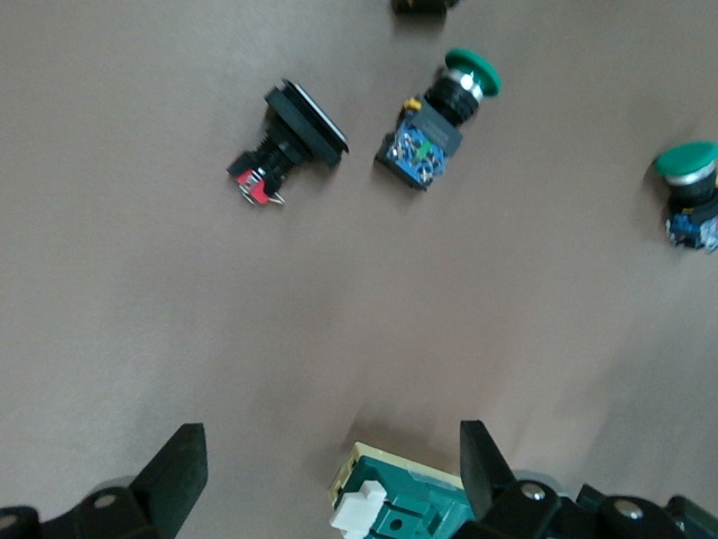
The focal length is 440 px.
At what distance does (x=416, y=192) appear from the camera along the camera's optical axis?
280 mm

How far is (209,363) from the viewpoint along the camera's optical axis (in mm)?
271

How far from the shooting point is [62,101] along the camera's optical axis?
0.223 metres

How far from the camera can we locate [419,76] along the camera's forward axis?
26.6 centimetres

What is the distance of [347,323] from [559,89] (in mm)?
213

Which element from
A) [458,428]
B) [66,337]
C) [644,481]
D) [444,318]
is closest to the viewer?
[66,337]

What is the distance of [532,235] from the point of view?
0.309 meters

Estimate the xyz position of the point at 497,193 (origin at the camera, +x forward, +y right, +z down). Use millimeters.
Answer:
(295, 92, -53)

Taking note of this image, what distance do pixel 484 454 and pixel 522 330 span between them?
218mm

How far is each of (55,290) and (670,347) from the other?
0.455 metres

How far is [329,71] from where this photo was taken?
25.2cm

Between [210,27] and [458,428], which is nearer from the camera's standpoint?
[210,27]

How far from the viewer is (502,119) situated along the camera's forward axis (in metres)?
0.285

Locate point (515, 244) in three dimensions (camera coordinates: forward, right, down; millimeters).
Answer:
(307, 109, -19)

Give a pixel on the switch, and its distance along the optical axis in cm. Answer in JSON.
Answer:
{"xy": [394, 504], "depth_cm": 27.3}

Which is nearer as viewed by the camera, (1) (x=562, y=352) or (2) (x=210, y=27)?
(2) (x=210, y=27)

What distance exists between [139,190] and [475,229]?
21.0 cm

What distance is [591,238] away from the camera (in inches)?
12.68
